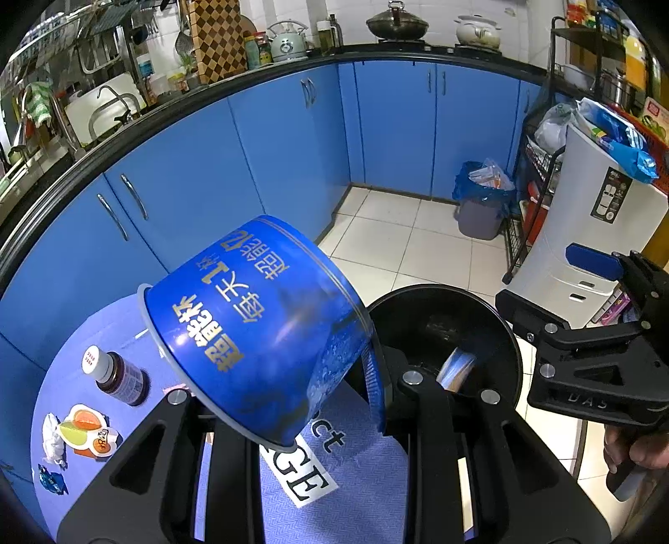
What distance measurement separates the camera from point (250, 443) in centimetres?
5.1

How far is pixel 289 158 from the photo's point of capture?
2.677 ft

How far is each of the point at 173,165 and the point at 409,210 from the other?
1.09 metres

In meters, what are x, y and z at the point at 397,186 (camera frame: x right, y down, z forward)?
(0.341, -0.442, 1.306)

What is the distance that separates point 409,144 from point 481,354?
3.510 feet

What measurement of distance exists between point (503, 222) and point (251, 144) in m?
1.17

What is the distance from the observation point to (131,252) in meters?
0.40

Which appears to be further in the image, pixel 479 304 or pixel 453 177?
pixel 453 177

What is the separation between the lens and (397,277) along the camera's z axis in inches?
38.63

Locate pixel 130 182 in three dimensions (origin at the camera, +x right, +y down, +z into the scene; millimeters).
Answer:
(-386, -164, 353)

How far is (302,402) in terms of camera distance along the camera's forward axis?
0.07 m

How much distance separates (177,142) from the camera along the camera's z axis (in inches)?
17.01

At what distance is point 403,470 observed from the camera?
0.433 feet

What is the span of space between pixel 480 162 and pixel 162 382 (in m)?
1.30

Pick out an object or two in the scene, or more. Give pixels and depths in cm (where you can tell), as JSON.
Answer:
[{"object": "bin", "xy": [422, 301], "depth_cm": 33.0}, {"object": "brown medicine bottle", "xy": [119, 375]}, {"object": "blue candy wrapper", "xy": [52, 479]}, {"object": "purple tablecloth", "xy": [335, 481], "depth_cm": 13.3}, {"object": "orange-and-green wrapper", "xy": [84, 429]}, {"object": "crumpled tissue", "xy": [52, 437]}]

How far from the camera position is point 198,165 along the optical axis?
0.51 metres

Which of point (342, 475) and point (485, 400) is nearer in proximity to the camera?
point (485, 400)

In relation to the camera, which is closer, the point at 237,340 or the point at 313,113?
the point at 237,340
